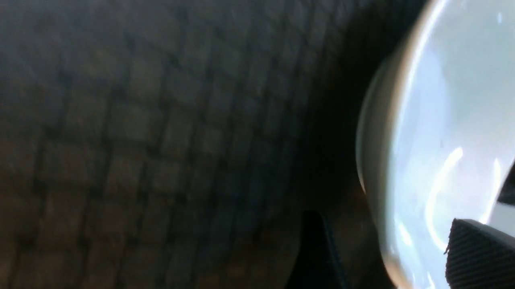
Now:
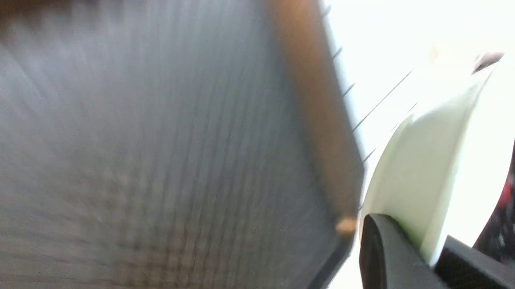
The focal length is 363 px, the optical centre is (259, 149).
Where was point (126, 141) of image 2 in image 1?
out of view
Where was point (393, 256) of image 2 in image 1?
on the gripper
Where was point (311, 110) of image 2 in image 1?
out of view
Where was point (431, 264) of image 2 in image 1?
on the gripper
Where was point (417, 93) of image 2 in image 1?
out of view
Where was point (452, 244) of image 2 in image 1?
on the gripper
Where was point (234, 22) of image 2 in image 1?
out of view
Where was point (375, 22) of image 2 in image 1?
out of view
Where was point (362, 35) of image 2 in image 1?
out of view
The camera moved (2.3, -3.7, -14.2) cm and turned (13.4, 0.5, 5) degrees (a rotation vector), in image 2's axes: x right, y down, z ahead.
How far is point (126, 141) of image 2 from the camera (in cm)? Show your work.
In image 1: out of view, so can't triangulate
Estimated depth ≈ 19.4 cm
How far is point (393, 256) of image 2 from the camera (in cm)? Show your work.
In image 1: it moves with the camera, so can't triangulate
Estimated depth ≈ 9.1 cm
